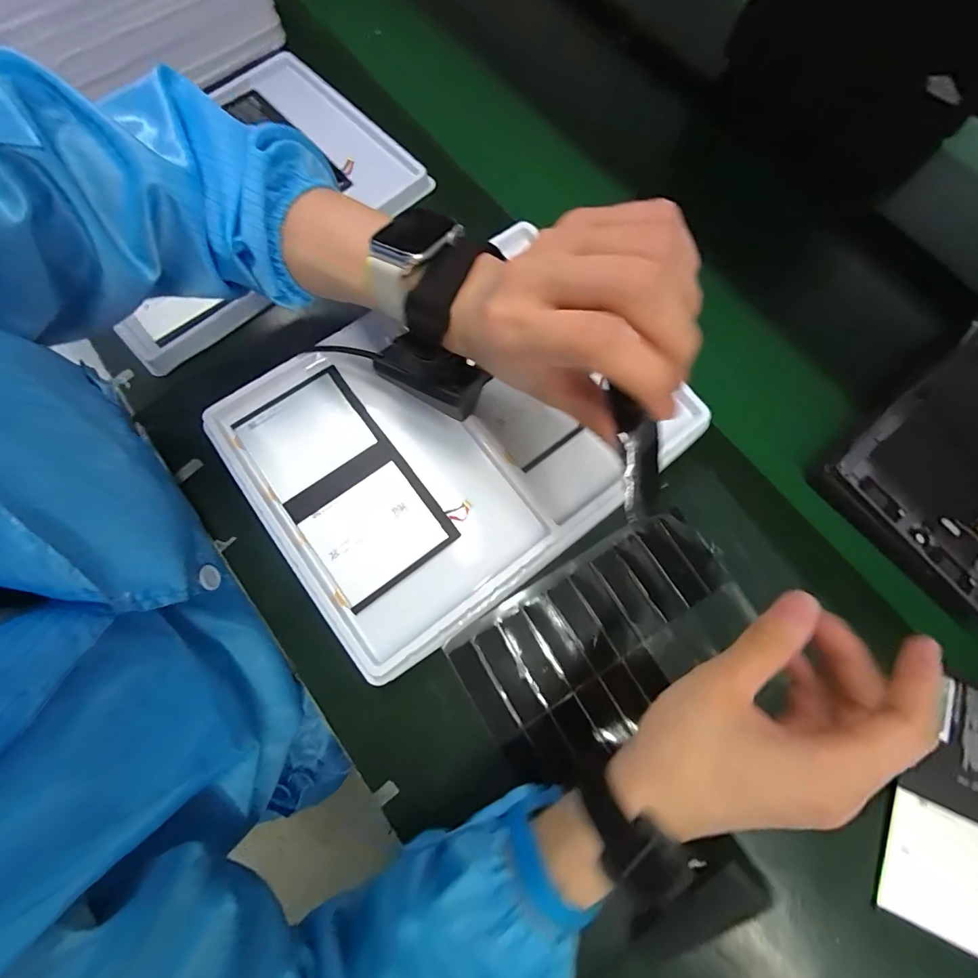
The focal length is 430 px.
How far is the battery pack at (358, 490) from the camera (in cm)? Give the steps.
Endpoints: (283, 394), (407, 575)
Physical span ≈ 16.5 cm
Span in pixels = √((407 − 283)² + (575 − 394)²) = 219 px
Depth = focal length × physical span / span in pixels = 430 × 16.5 / 219 = 32.4 cm
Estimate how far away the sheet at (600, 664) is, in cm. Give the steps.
Endpoints: (486, 726), (724, 566)
Physical span ≈ 21.8 cm
Span in pixels = √((724 − 486)² + (726 − 566)²) = 287 px
Depth = focal length × physical span / span in pixels = 430 × 21.8 / 287 = 32.7 cm
